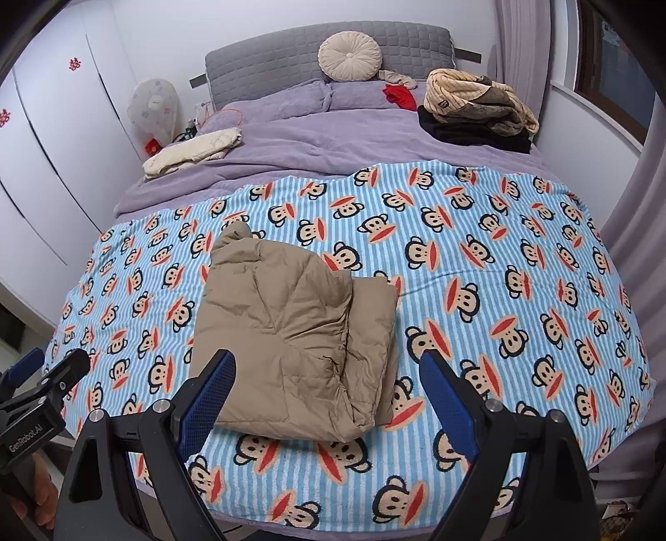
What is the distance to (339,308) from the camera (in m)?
0.35

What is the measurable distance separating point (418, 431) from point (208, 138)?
1125 mm

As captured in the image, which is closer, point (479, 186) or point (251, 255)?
point (251, 255)

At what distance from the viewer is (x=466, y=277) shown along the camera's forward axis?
1.446ft

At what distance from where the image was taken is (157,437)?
0.06 m

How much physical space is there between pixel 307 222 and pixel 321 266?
0.26m

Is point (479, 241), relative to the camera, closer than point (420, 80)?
Yes

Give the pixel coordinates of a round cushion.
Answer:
(350, 56)

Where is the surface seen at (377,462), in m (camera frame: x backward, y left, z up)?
(-0.279, -0.068, -0.237)

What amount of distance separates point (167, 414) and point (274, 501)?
0.986 ft

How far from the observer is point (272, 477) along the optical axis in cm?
27.0

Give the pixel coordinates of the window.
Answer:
(612, 63)

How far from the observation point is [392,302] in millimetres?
349

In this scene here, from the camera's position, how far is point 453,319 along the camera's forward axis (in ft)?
1.32

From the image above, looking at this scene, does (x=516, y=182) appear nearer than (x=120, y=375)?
No

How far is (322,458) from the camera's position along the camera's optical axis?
0.29 metres

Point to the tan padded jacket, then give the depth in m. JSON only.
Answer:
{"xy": [291, 329], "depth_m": 0.318}

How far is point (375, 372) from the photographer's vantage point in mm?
291

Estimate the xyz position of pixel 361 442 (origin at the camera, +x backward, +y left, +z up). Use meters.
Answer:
(-0.302, -0.048, -0.215)

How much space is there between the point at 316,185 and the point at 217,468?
65.5 cm
